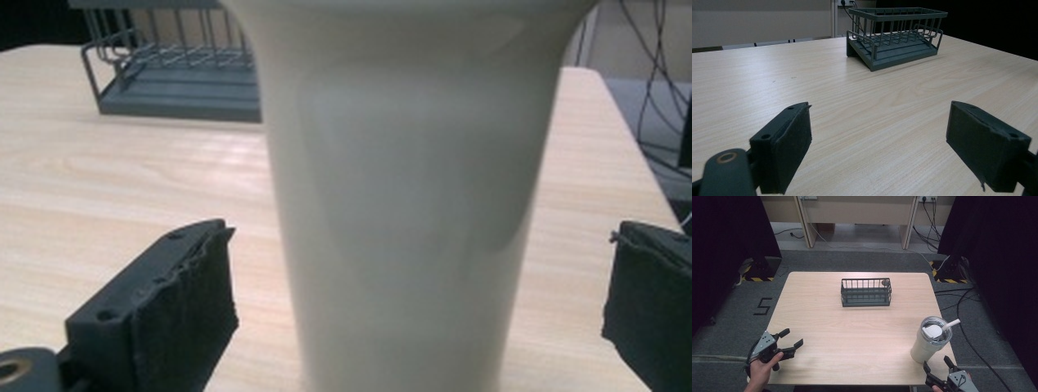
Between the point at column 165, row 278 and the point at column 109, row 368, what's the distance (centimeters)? 1.5cm
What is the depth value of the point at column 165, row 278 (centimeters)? 7.7cm
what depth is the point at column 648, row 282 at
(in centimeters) 8.3cm
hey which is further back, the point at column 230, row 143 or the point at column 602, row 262 The point at column 230, row 143
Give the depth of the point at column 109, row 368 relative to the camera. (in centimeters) 6.7cm
